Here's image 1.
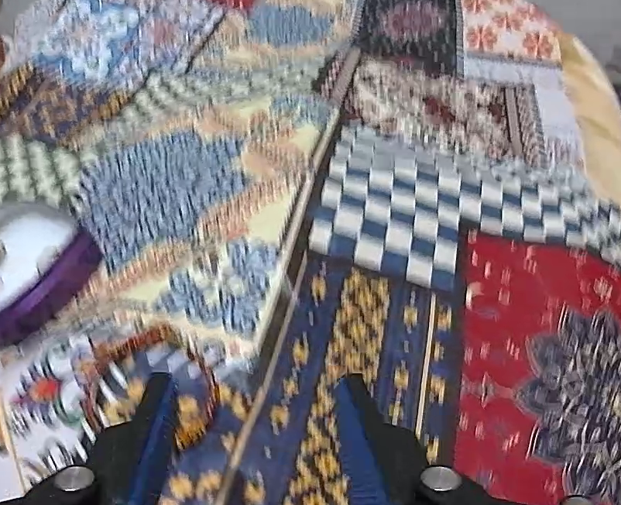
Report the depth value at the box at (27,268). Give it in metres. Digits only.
0.257
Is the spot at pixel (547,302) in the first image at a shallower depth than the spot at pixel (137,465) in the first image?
No.
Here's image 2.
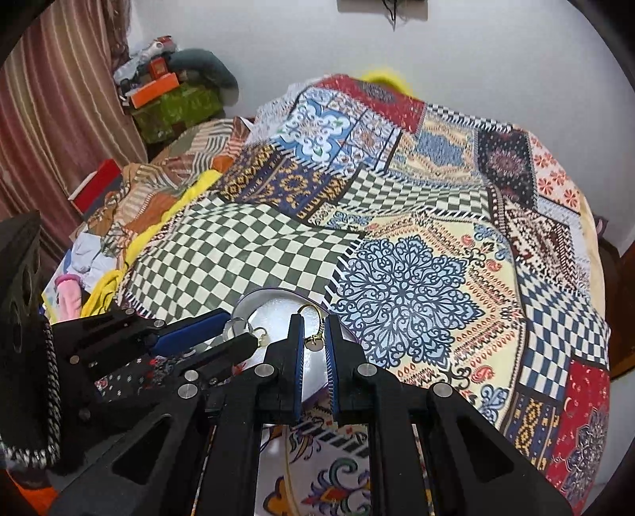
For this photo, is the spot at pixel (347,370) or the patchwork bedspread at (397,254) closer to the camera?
spot at pixel (347,370)
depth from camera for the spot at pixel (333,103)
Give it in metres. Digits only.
0.398
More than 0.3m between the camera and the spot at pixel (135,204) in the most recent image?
Yes.
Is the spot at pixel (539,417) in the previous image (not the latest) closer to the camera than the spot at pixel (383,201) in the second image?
Yes.
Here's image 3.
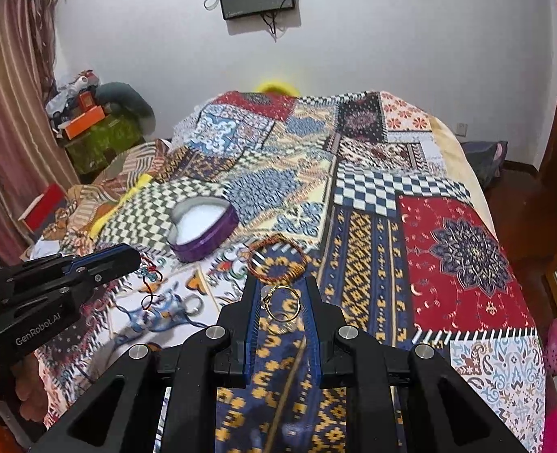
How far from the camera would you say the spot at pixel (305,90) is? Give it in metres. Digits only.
1.313
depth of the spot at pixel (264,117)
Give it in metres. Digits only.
0.685
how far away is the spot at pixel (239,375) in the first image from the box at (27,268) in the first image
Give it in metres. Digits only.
0.158
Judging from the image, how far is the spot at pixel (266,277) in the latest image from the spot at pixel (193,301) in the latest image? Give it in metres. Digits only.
0.075
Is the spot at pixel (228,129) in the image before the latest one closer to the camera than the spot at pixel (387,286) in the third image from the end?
No.
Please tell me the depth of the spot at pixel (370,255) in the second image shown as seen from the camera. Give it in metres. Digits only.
0.220
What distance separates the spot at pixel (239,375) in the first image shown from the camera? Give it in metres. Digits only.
0.206
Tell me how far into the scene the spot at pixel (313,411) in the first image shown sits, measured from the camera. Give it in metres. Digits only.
0.195
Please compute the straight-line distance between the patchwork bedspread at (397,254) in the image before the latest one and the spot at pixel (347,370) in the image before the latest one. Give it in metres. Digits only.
0.160
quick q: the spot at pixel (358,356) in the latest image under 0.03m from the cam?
No.
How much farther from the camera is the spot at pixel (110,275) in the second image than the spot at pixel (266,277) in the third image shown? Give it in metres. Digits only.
0.214
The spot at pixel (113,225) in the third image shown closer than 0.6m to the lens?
Yes.
